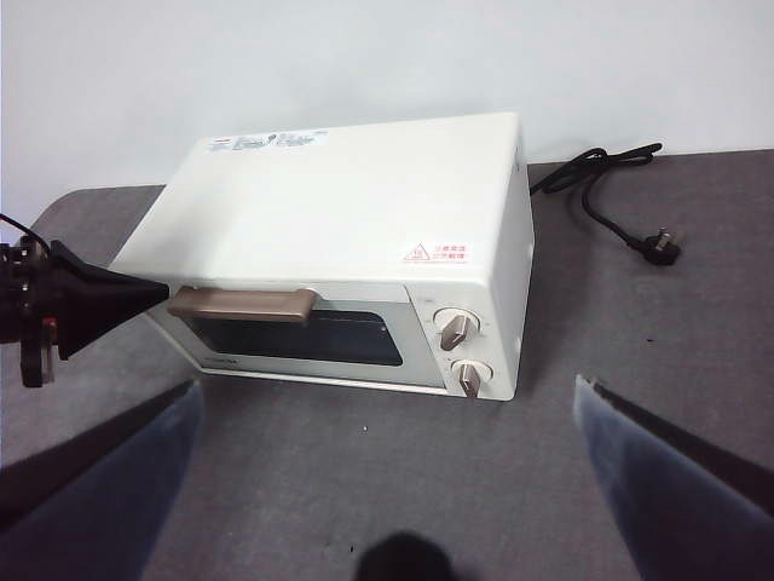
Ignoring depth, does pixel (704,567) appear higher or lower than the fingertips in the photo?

lower

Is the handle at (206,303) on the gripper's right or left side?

left

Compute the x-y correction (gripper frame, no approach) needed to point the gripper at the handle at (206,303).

15.9 cm to the left; 10.5 cm down

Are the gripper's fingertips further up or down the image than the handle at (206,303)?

down

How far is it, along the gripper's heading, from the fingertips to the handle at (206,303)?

approximately 30.9 cm

